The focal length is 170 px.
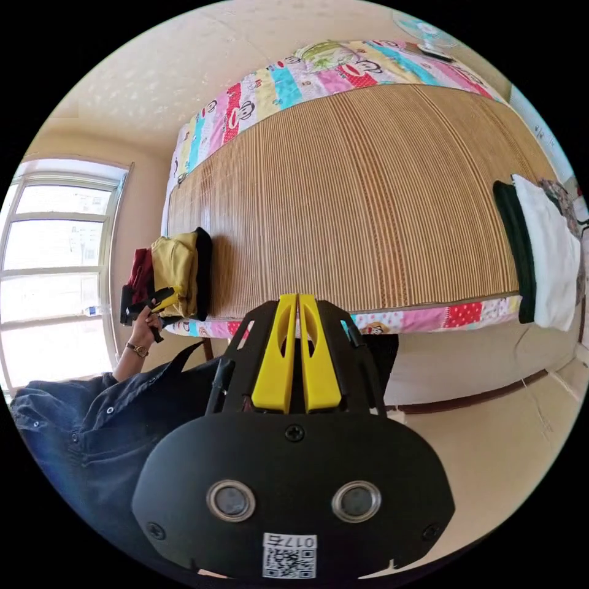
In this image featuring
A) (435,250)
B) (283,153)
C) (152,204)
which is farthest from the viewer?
(152,204)

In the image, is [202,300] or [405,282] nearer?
[405,282]

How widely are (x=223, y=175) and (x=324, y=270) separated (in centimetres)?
62.8

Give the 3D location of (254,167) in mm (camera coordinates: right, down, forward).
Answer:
(-148, -497, 520)

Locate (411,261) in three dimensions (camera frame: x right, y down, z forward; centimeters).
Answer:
(27.3, -9.2, 34.1)

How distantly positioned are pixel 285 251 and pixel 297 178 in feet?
0.771

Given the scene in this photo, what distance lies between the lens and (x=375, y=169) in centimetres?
35.0

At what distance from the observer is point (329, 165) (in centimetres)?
40.1

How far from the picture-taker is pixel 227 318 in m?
0.589

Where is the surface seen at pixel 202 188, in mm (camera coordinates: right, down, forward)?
(-441, -543, 658)

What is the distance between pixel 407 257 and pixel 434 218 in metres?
0.131

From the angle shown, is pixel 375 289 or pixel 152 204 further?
pixel 152 204

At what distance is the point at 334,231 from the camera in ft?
1.369

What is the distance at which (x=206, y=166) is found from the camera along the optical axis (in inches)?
25.80

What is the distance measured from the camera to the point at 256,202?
51.6 centimetres

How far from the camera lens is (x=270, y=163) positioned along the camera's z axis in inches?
19.20

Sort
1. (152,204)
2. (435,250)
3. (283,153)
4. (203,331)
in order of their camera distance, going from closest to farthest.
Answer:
(435,250) < (283,153) < (203,331) < (152,204)

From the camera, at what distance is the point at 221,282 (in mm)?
598

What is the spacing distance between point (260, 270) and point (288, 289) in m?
0.116

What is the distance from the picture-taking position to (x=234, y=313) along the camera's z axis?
1.887 ft

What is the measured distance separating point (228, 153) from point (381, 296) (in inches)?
34.10

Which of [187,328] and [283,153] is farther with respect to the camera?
[187,328]

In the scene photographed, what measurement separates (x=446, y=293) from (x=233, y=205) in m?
0.723
